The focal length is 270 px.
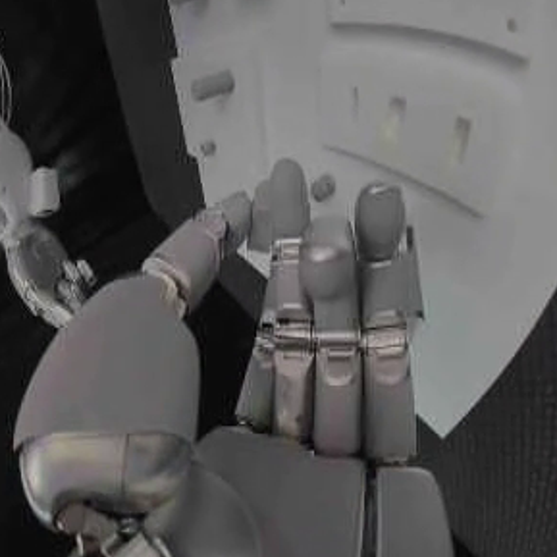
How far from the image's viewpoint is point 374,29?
0.397 ft

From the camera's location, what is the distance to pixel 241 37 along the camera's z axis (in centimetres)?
18.6

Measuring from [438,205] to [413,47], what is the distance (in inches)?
2.86

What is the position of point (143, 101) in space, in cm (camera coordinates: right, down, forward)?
(-23.6, -26.5, 39.4)

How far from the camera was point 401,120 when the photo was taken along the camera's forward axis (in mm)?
131

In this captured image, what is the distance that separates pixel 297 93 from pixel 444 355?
193 millimetres

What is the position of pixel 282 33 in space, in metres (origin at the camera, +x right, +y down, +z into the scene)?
(0.009, -0.142, 0.161)

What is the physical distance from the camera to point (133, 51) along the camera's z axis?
33.5cm

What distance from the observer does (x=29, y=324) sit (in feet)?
2.742

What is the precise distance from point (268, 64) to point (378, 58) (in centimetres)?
9.1

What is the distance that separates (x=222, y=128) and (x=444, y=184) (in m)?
0.205

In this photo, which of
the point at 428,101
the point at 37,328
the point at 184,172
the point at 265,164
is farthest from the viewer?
the point at 37,328

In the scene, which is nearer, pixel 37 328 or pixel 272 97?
pixel 272 97

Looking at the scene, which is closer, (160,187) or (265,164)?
(265,164)

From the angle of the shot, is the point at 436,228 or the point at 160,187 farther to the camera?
the point at 160,187

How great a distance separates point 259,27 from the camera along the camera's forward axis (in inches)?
6.68

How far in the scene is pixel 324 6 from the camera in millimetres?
130

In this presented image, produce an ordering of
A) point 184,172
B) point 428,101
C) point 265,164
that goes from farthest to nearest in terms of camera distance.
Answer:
point 184,172 > point 265,164 > point 428,101

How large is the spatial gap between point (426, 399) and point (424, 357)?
0.041 meters

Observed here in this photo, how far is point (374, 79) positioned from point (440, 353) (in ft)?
0.527

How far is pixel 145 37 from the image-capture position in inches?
11.49

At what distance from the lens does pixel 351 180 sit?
184 millimetres

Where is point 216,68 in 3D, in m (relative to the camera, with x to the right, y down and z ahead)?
(-0.050, -0.155, 0.207)
